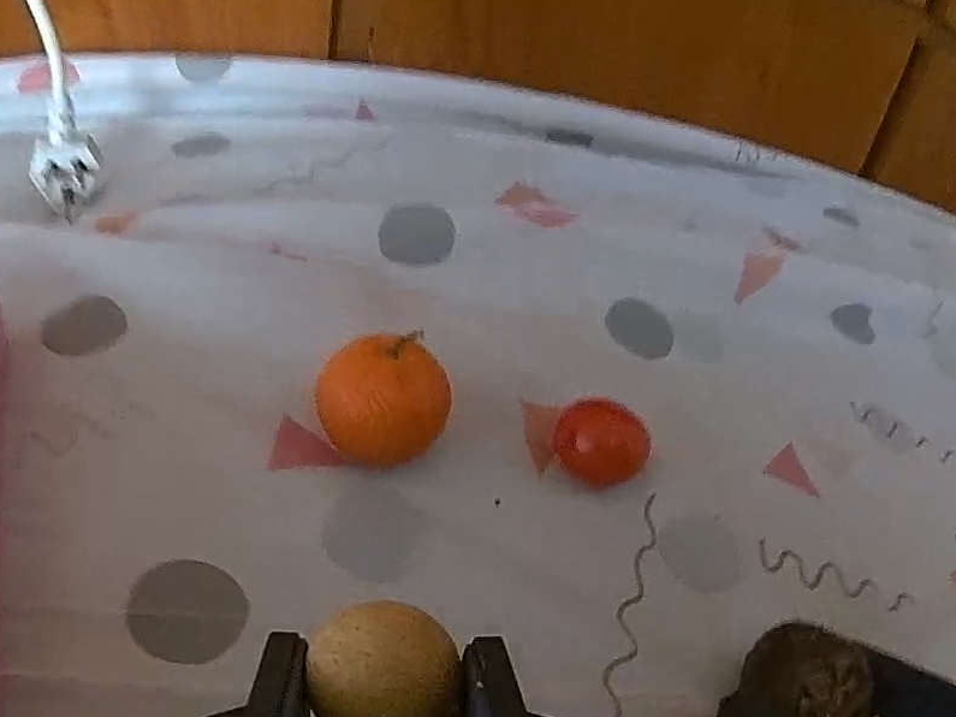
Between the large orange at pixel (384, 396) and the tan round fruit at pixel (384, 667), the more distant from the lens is the large orange.
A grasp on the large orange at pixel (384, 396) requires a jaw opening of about 1.5 in.
